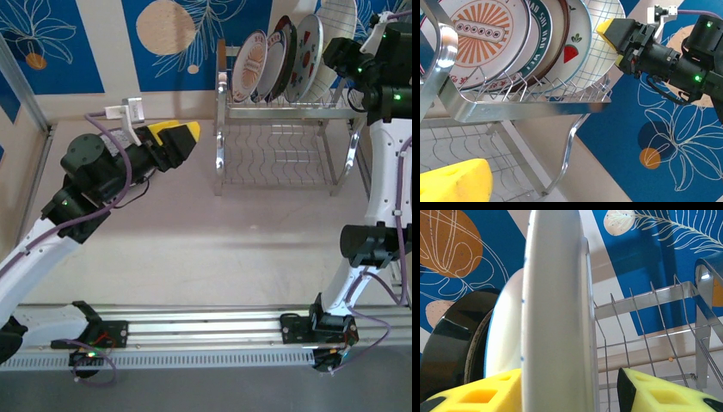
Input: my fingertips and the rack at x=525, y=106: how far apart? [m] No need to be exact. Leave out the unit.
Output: 0.27
